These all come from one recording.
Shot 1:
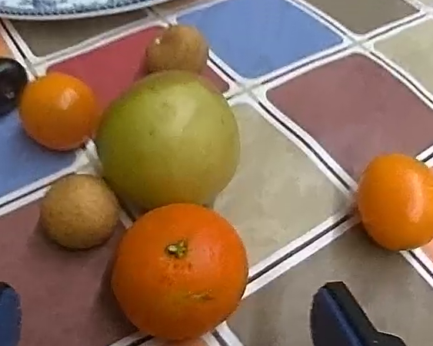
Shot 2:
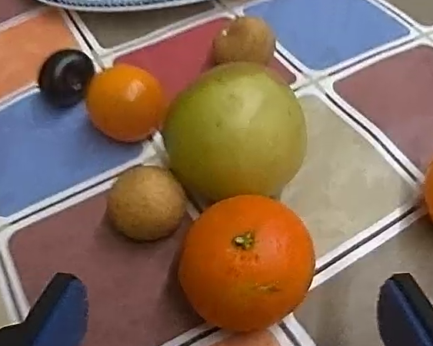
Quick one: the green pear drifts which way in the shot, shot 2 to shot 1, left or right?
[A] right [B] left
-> [B]
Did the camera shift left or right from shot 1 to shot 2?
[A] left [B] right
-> [A]
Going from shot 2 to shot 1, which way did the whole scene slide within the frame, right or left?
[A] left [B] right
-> [A]
